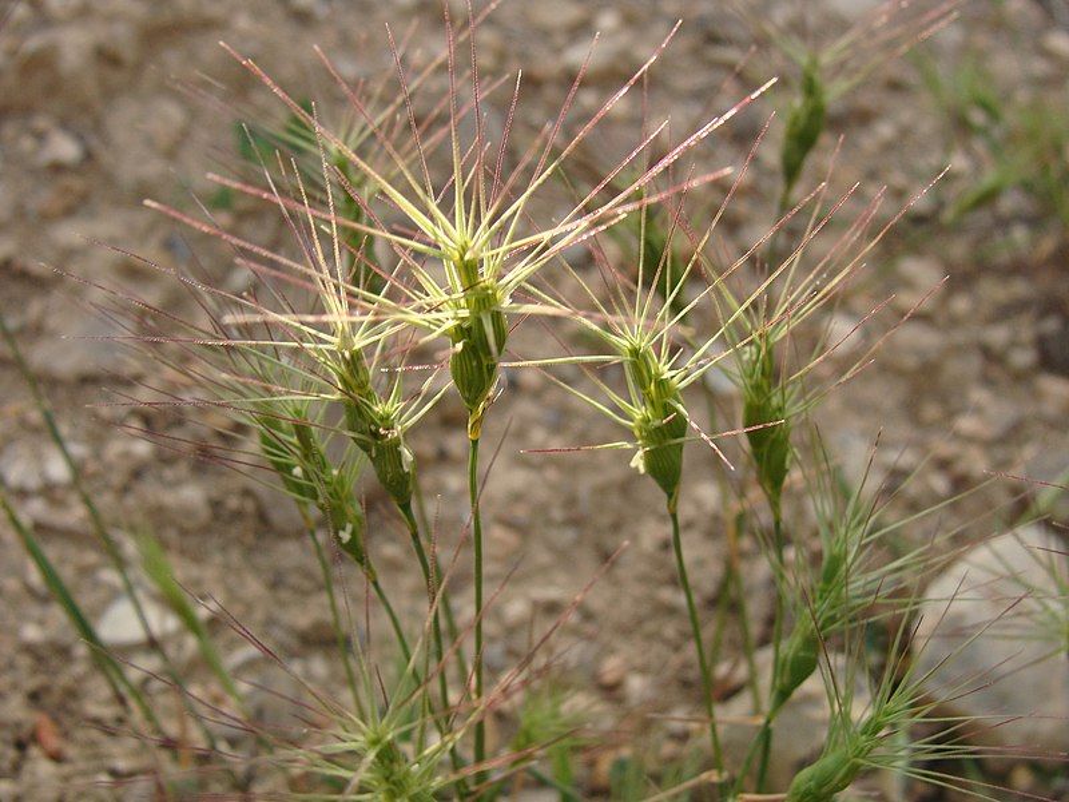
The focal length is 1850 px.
- Can I get the width of the green seed pod at pixel (766, 420)? In m, please.
= 0.005
- Measure the green seed pod at pixel (766, 420) for me, longest side. In m, please.
= 0.020
